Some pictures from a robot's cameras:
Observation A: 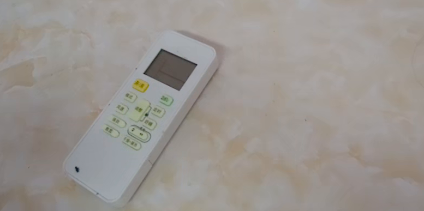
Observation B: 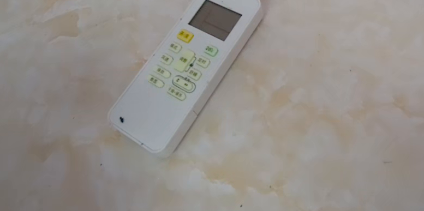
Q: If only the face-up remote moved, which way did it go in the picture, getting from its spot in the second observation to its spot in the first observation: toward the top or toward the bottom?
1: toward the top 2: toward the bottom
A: 2
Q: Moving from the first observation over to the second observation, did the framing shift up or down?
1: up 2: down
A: 2
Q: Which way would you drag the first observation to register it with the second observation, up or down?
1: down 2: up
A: 2
